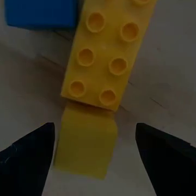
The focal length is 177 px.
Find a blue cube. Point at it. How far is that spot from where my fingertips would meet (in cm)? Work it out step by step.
Where the fingertips would meet: at (96, 129), depth: about 10.9 cm
Blue cube: at (40, 12), depth: about 7.2 cm
Forward = object depth - fingertip depth = 7.2 - 10.9 = -3.7 cm
Right of the fingertips: about -2.7 cm
Down from the fingertips: about -5.4 cm
Distance = sqrt(forward^2 + right^2 + down^2) = sqrt((-3.7)^2 + (-2.7)^2 + (-5.4)^2) = 7.1 cm
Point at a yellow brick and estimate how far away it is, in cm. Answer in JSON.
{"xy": [108, 52], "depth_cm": 8.4}
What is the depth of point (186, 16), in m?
0.10
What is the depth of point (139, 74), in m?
0.11
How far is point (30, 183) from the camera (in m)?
0.07
